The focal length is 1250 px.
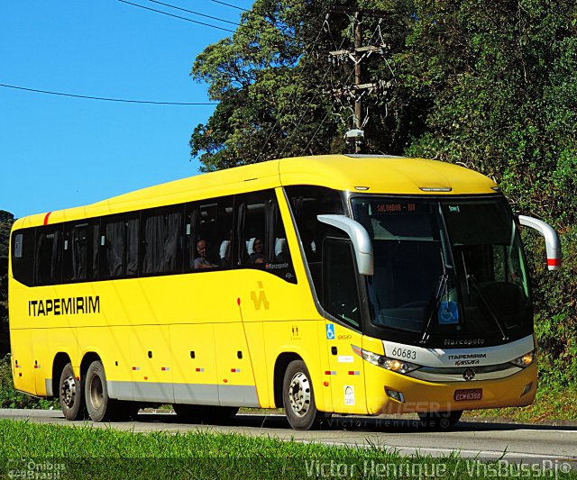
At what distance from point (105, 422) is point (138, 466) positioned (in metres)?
11.7

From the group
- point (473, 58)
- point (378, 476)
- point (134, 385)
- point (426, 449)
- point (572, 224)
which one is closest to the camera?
point (378, 476)

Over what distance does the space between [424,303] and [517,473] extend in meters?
6.13

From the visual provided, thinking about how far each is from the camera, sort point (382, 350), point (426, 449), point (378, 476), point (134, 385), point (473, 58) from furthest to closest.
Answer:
point (473, 58)
point (134, 385)
point (382, 350)
point (426, 449)
point (378, 476)

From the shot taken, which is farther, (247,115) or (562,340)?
(247,115)

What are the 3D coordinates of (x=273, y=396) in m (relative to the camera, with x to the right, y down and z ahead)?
(-0.22, 2.29, 18.23)

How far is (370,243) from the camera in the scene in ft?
51.9

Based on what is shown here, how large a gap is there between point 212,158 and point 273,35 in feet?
21.1

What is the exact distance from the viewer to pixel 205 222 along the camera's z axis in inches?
795

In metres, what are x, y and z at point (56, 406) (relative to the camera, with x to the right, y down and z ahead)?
(-7.67, 5.51, 41.28)

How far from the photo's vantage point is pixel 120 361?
74.7 feet

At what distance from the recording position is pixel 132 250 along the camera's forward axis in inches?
880

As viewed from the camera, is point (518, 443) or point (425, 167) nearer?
point (518, 443)

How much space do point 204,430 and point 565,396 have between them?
8727mm

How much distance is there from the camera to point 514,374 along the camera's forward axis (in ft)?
54.8

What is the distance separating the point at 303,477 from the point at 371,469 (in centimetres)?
66

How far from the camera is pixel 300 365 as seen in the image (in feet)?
58.2

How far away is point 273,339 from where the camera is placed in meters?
18.2

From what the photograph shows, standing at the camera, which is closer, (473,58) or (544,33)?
(544,33)

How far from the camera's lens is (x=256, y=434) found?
55.5ft

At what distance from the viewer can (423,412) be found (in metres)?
16.4

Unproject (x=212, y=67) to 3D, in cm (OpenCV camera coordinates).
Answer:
(-360, -818, 5906)

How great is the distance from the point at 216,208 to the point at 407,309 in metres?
4.74
